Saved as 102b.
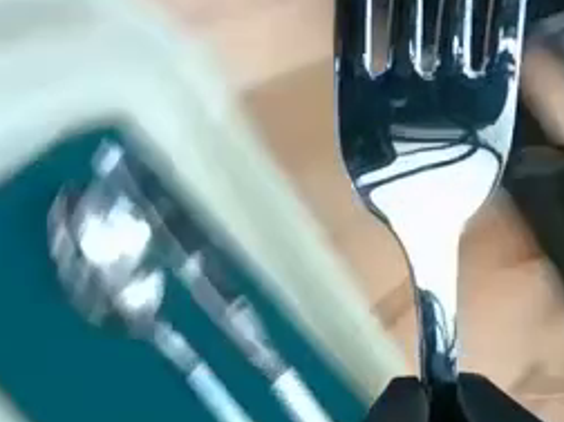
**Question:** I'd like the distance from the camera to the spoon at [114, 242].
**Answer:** 35.0 cm.

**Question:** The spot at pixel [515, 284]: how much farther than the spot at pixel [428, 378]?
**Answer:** 40.5 cm.

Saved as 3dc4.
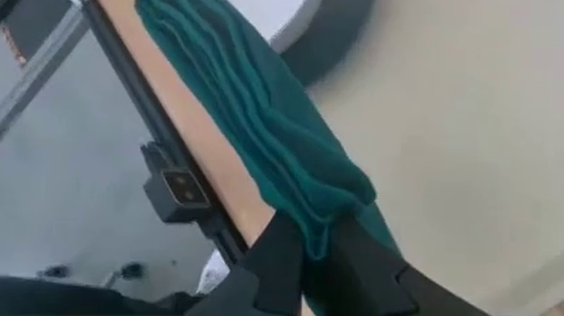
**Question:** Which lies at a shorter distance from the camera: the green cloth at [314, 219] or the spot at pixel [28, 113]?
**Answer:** The green cloth at [314, 219].

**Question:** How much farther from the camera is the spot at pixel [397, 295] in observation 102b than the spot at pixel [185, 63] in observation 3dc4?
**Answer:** 33.5 cm.

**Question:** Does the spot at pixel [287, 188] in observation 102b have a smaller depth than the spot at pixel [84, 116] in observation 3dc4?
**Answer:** Yes.

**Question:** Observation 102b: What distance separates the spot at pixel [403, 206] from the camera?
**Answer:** 11.2 cm.

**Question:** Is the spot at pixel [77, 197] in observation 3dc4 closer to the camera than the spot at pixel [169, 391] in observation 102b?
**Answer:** No.

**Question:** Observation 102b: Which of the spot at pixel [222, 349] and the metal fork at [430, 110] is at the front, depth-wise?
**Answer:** The metal fork at [430, 110].

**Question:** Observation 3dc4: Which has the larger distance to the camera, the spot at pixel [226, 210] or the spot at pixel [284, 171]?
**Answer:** The spot at pixel [226, 210].

